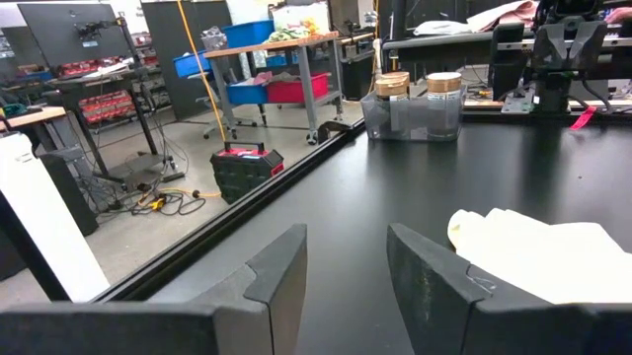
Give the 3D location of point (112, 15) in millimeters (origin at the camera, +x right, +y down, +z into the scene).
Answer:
(-1705, -1363, 2609)

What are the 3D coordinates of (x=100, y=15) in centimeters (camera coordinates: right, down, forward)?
(-176.1, -133.2, 254.9)

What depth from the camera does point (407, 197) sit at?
1.449 feet

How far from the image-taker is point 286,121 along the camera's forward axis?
4.135 meters

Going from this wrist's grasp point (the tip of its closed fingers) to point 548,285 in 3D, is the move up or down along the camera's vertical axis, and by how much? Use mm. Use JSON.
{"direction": "down", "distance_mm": 63}

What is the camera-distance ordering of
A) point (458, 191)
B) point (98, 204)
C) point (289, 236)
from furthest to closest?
point (98, 204)
point (458, 191)
point (289, 236)

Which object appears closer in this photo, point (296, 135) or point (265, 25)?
point (265, 25)

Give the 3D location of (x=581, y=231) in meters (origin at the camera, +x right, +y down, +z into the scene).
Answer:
(0.250, 0.049, 0.302)

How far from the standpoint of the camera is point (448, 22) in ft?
3.551

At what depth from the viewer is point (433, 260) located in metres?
0.076

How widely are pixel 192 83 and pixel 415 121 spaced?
453.2 cm

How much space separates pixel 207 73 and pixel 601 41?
11.842 ft

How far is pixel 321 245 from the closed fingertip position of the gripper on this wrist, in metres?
0.273

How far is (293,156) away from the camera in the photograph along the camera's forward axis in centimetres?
300.6

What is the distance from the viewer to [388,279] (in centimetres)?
31.0

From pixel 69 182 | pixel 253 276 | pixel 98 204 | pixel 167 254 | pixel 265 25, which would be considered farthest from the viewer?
pixel 265 25

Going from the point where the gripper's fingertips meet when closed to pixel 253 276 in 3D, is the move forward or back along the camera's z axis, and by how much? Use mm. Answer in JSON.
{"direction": "back", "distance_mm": 42}

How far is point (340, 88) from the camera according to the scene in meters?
3.520

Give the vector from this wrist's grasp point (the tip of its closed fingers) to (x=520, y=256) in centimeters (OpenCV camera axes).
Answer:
(16.2, 4.6, 16.0)

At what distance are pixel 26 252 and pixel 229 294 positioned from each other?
130.9 cm

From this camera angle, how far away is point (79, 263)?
1106 mm

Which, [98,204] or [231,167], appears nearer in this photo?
[231,167]

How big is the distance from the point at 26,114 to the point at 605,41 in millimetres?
2851

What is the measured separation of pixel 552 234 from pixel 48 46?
315.9 cm

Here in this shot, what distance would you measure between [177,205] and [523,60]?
2.447 metres

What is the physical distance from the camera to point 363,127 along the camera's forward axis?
74.7 centimetres

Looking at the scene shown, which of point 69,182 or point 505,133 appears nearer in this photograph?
point 505,133
